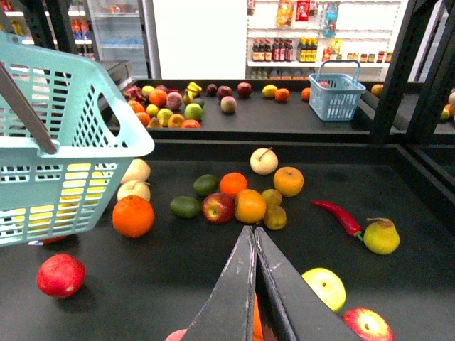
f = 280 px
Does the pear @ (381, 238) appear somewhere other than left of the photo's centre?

yes

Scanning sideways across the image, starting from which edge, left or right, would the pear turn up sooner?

right

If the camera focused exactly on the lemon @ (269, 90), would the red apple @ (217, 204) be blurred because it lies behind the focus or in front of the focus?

in front of the focus

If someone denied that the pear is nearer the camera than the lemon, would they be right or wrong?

wrong

